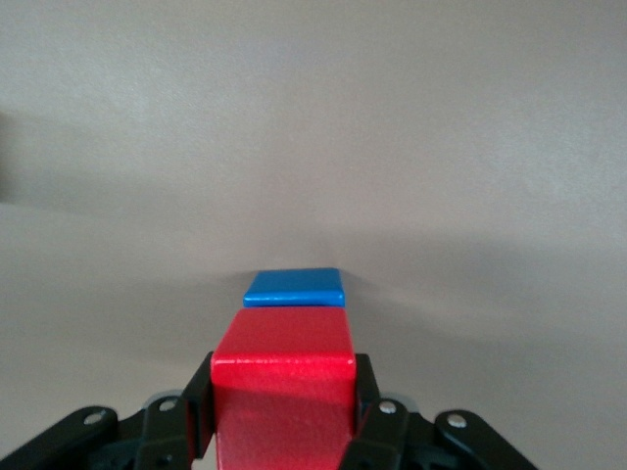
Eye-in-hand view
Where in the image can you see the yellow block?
This image doesn't seem to have a yellow block in it.
Locate a red block and estimate the distance from the camera (mm).
(285,376), 134 mm
Find the blue block. Give the pixel, then the depth in mm.
(295,286), 193 mm
